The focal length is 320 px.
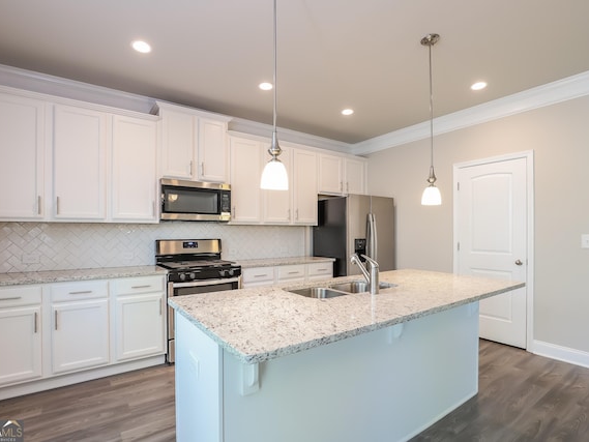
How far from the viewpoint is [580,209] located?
3.03m

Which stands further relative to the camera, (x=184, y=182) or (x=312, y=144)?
(x=312, y=144)

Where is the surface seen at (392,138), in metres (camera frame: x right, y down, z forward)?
(1.43, -1.21, 4.70)

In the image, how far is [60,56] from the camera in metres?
2.56

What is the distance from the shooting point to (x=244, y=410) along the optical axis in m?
1.33

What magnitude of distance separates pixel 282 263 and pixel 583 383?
2900 mm

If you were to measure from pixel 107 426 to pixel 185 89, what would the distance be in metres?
2.89

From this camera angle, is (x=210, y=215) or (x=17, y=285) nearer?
(x=17, y=285)

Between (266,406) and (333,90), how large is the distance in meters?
2.88

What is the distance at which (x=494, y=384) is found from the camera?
268cm

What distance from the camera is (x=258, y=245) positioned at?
13.9 ft

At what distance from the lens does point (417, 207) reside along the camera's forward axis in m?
4.41

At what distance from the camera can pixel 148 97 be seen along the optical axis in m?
3.37

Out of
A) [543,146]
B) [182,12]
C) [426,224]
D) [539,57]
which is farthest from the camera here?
[426,224]

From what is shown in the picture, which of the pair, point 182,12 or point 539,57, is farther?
point 539,57

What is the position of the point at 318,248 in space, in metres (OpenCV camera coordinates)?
(0.34, 0.40, 4.59)

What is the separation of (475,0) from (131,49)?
7.93ft

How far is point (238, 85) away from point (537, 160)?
311 centimetres

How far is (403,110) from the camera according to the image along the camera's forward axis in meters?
3.80

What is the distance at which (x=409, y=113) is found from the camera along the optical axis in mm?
3899

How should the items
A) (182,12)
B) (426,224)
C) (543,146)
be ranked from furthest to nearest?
(426,224) > (543,146) > (182,12)

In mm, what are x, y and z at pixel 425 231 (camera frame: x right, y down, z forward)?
(1748, 138, 4306)

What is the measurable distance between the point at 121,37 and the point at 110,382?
2739 mm
